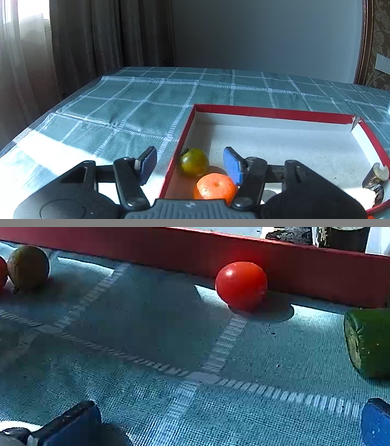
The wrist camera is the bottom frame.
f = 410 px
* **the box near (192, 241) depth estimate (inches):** 9.1
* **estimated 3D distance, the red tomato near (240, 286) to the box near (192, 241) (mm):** 42
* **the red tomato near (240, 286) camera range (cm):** 21.4
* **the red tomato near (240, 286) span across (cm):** 2.8
